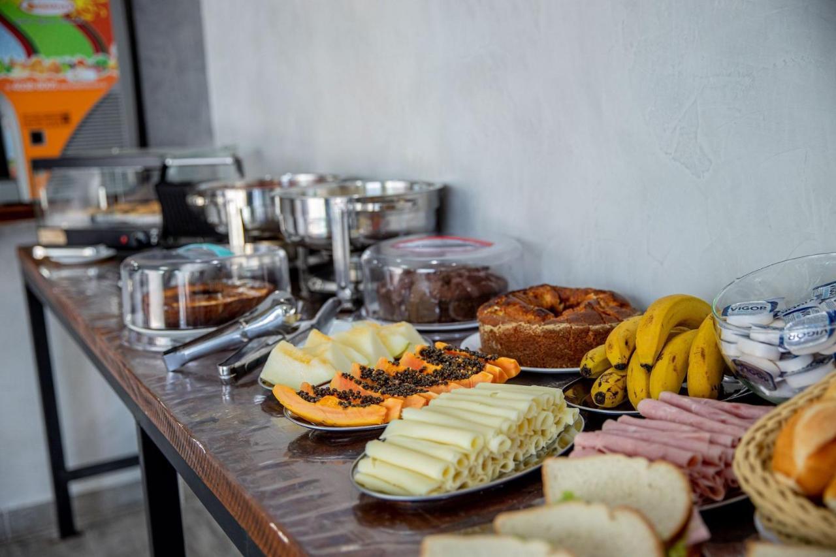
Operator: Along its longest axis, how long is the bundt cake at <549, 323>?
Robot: 0.22 meters
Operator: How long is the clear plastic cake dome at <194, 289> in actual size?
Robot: 0.29 meters
